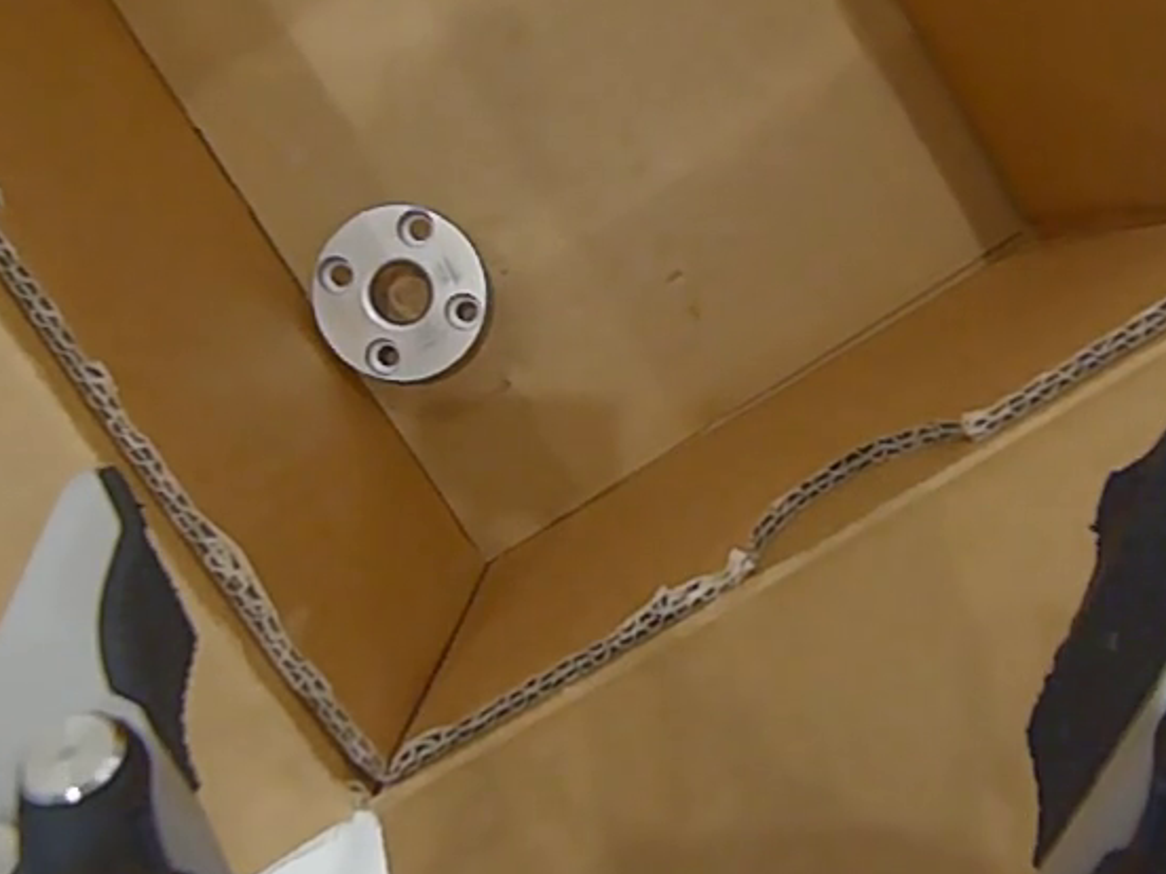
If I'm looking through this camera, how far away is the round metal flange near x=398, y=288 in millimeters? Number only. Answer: 329
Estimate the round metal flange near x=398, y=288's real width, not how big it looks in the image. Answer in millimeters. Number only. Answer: 56
